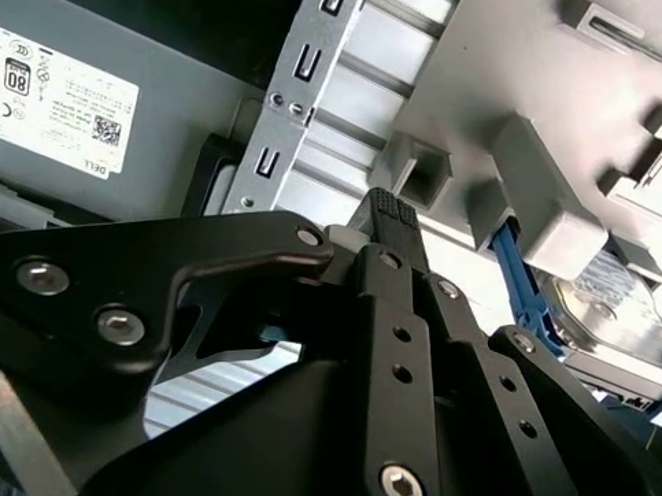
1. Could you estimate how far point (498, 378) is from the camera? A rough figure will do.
0.09m
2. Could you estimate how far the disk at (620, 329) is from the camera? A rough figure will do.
0.27m
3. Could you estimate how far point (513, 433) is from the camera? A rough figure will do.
0.08m
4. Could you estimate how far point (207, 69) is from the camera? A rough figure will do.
0.19m
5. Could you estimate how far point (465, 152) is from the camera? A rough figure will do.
0.36m
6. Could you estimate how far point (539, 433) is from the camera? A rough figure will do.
0.08m
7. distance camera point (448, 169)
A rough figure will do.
0.34m
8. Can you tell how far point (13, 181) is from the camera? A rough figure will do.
0.22m
